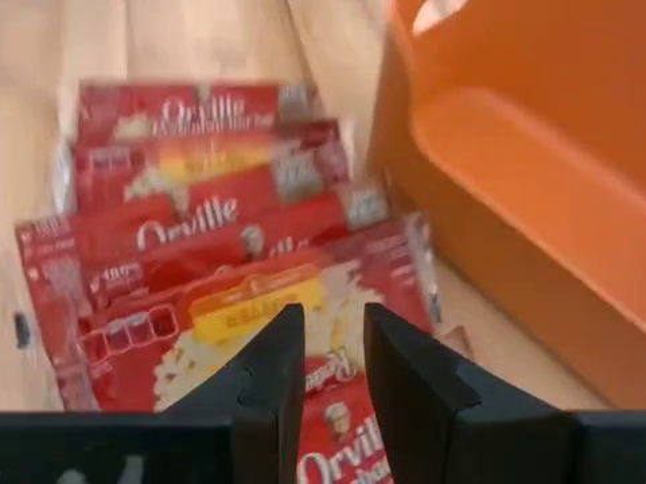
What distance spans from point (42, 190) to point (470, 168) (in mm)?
284

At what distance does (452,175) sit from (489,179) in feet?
0.394

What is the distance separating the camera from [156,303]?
0.621 feet

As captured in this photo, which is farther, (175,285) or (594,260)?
(594,260)

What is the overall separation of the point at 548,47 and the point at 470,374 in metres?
0.311

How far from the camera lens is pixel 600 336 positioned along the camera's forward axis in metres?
0.209

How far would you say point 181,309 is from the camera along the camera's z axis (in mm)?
191

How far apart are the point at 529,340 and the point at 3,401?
281mm

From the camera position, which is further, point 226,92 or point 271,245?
point 226,92

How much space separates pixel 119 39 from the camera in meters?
0.332

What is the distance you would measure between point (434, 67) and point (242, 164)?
143mm

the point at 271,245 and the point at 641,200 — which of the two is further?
the point at 641,200

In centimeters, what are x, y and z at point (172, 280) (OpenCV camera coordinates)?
(-7.2, 1.8, 20.5)

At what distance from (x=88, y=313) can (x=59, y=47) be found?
241 mm

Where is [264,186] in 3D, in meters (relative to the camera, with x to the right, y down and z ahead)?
(-0.032, -0.030, 0.236)

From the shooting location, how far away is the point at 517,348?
25.6cm

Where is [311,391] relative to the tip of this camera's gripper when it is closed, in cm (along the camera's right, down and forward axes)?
(-0.9, 5.1, 9.4)

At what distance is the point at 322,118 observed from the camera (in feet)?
1.009

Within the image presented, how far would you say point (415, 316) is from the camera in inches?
8.74

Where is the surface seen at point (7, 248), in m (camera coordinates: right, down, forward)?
(-0.181, 0.003, 0.237)

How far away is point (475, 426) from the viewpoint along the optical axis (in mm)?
56

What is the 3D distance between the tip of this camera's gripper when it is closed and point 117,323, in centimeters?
12.0

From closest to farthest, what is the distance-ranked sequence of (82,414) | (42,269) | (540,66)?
(82,414), (42,269), (540,66)

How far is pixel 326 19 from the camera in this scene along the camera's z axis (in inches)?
14.93

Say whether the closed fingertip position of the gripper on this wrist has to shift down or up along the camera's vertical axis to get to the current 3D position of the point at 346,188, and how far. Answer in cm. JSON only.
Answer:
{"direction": "up", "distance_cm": 4.9}

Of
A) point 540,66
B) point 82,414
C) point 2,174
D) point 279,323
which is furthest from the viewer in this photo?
point 540,66

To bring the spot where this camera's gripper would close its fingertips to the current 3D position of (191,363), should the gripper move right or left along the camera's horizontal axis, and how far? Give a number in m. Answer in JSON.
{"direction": "left", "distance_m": 0.062}
